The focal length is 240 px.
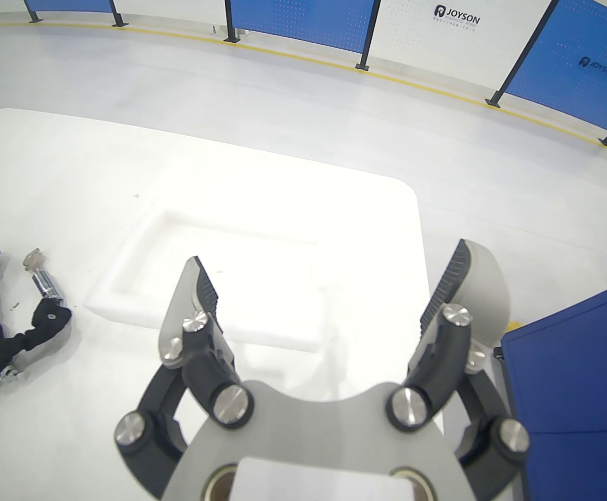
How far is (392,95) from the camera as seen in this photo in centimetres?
223.0

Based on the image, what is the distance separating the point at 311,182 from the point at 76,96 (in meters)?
2.407

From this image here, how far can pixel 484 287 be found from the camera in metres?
0.079

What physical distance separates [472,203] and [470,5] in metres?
1.972

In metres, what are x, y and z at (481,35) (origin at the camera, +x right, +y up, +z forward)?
(1.694, 2.049, 1.990)

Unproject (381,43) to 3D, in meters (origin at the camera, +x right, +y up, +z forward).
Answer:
(0.823, 2.165, 2.311)

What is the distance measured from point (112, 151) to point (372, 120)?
1976mm

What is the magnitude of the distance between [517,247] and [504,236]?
9.3 cm

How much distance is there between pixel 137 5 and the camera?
2.531m

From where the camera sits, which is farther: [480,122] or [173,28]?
[173,28]

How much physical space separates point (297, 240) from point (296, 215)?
79 millimetres

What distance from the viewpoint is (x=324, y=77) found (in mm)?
2298

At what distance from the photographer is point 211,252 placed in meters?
0.348

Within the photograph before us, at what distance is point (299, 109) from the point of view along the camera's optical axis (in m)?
1.897

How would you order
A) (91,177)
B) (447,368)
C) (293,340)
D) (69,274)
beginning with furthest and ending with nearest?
(91,177) > (69,274) > (293,340) > (447,368)

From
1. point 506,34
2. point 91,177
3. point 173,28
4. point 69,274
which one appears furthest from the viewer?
point 173,28

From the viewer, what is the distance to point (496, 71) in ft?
7.114

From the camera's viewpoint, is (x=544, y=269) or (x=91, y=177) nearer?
(x=91, y=177)

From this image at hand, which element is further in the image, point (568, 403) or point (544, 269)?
point (544, 269)

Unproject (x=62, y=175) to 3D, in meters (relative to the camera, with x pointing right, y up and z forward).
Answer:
(-0.425, 0.131, 0.405)

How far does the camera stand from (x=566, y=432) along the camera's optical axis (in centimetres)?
55.4

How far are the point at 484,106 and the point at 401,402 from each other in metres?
3.393

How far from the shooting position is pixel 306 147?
1.637 meters
